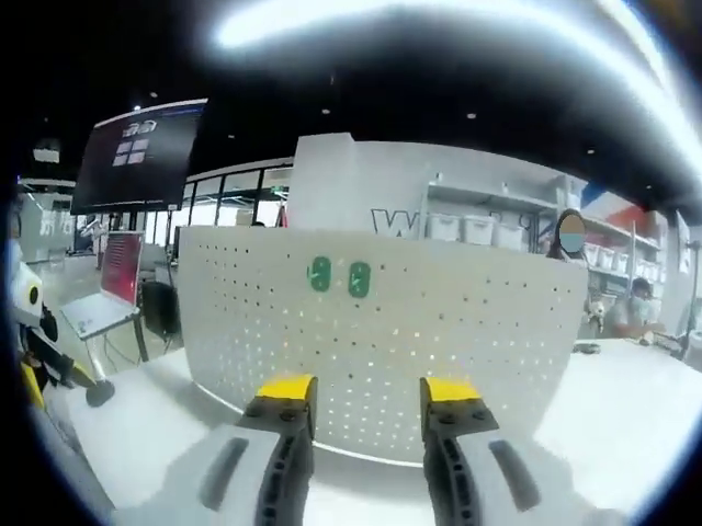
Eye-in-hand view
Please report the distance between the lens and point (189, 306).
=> About 1.2 ft
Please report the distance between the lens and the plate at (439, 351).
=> About 0.9 ft
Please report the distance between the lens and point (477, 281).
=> About 0.8 ft
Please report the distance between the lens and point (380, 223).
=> About 9.0 ft
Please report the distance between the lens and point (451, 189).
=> About 6.7 ft
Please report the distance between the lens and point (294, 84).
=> About 5.8 ft
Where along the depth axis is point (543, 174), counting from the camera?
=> About 7.3 ft
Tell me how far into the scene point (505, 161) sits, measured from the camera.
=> About 7.7 ft
